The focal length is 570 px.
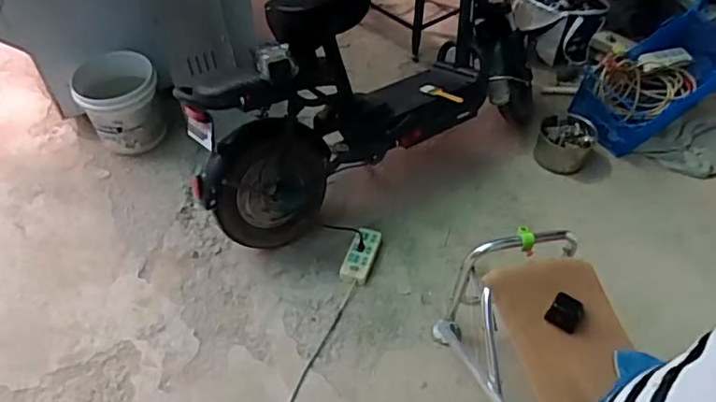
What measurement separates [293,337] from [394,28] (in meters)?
1.360

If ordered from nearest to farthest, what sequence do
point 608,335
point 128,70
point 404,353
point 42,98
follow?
point 608,335
point 404,353
point 128,70
point 42,98

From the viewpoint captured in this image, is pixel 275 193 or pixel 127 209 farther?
pixel 127 209

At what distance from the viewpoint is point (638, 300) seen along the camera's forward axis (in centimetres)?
157.5

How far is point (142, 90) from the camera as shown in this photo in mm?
1799

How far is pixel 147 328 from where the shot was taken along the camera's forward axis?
5.014ft

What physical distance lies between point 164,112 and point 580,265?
133.7 centimetres

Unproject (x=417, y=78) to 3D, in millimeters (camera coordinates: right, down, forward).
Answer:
(192, -394, 1856)

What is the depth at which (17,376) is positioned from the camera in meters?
1.448

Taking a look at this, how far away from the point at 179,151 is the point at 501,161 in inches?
42.79

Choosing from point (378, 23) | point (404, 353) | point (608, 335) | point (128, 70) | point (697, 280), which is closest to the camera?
point (608, 335)

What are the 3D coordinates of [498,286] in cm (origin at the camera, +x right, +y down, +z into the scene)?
(29.3, 17.8, 119.7)

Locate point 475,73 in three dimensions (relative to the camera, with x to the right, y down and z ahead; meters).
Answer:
(0.366, -0.398, 1.790)

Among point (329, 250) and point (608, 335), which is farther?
point (329, 250)

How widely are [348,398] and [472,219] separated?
0.698 m

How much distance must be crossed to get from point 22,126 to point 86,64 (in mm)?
380

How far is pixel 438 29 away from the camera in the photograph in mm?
2435

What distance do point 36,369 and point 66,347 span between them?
8.4cm

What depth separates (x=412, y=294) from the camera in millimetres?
1658

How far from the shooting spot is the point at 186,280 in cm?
159.7

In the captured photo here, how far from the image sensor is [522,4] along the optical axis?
7.315ft

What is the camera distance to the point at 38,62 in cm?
174.8

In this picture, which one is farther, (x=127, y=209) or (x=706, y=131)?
(x=706, y=131)
